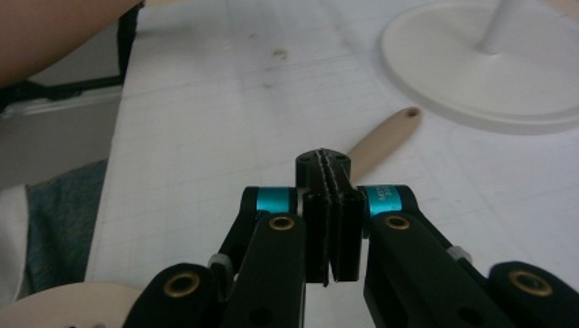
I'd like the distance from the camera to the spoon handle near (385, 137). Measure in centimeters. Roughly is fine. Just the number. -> 22
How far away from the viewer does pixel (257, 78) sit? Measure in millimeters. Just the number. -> 305
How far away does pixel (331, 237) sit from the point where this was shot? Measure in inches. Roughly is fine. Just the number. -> 3
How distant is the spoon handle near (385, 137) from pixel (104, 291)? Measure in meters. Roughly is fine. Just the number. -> 0.21
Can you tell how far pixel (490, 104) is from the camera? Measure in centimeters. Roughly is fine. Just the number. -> 25
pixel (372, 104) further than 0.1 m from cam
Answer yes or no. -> Yes.
